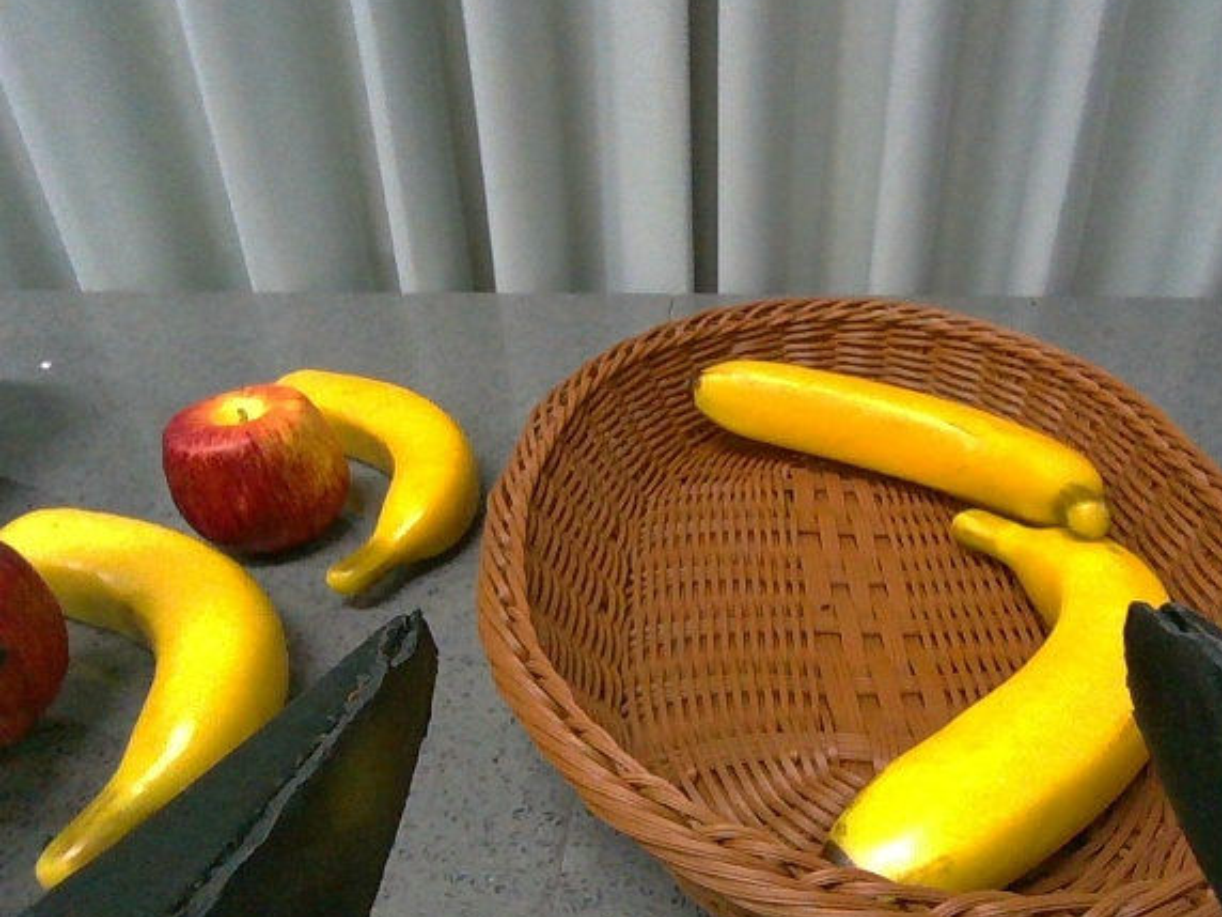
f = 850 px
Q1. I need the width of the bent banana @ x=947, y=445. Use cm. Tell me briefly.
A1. The bent banana @ x=947, y=445 measures 3.7cm across.

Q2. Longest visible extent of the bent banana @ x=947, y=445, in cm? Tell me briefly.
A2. The maximum extent of the bent banana @ x=947, y=445 is roughly 17.7cm.

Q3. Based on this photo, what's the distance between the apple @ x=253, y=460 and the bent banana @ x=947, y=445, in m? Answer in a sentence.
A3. The segment joining the apple @ x=253, y=460 and the bent banana @ x=947, y=445 has a length of 0.286m.

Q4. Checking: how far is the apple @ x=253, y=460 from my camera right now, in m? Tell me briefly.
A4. The apple @ x=253, y=460 lies at roughly 0.342m from the camera.

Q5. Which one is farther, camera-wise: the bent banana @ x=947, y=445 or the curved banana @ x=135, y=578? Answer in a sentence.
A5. In this photo, of the bent banana @ x=947, y=445 and the curved banana @ x=135, y=578, the more distant one is the bent banana.

